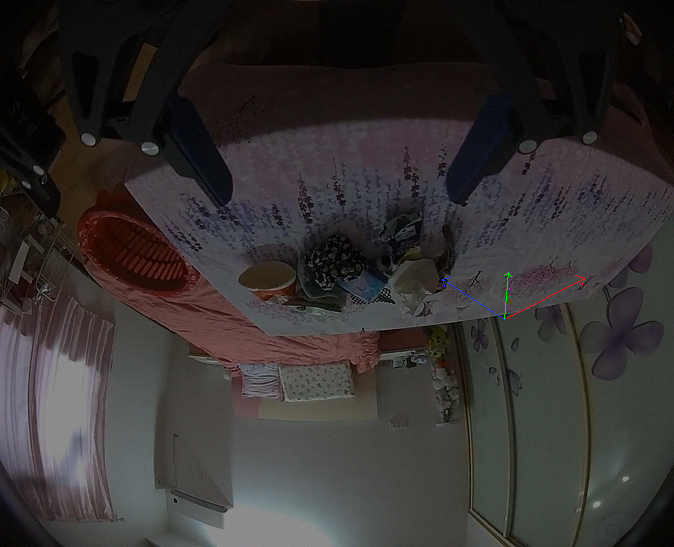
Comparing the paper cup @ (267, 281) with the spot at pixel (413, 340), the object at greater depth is the spot at pixel (413, 340).
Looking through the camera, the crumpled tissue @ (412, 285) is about 0.352 m away.
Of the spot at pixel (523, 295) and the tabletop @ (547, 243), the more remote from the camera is the spot at pixel (523, 295).
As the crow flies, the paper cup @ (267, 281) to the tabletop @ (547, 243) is 0.473 m.
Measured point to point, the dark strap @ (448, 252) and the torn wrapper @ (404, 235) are 0.092 m apart.
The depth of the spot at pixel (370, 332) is 1.547 m.
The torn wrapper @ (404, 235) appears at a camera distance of 0.294 m.
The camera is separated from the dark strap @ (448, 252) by 0.341 m.
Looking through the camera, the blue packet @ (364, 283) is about 0.363 m away.
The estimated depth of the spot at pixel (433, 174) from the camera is 0.245 m.
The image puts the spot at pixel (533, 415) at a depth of 0.968 m.
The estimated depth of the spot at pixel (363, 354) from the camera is 1.808 m.
